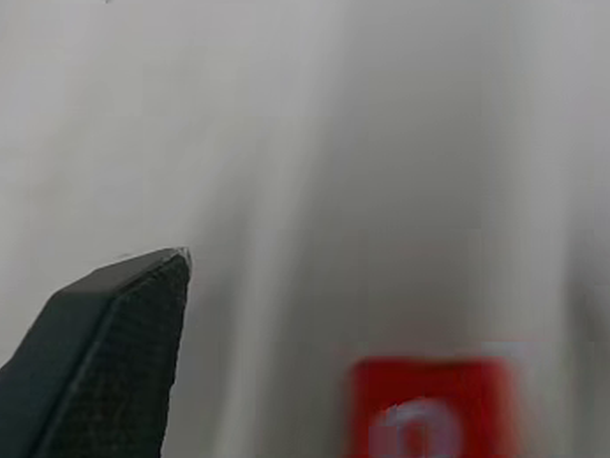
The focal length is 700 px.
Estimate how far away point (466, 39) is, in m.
0.19
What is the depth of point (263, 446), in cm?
13.5
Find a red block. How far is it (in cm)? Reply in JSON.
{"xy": [432, 457], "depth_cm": 12.6}
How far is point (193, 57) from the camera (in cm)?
18.8
